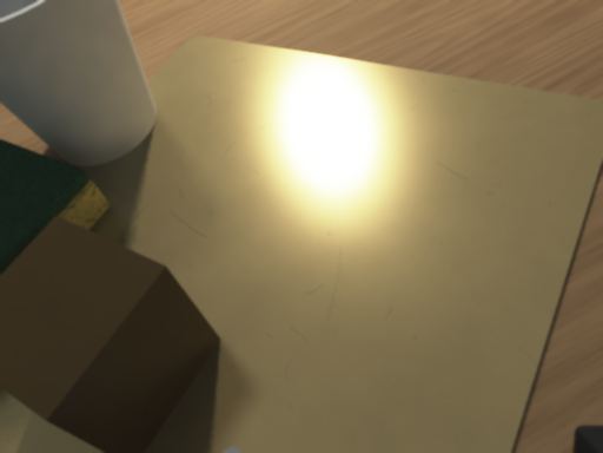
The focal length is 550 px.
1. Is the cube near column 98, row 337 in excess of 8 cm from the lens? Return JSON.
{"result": true}
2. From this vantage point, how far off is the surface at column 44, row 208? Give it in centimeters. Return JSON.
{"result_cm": 22.8}
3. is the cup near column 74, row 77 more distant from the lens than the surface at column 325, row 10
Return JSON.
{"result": false}
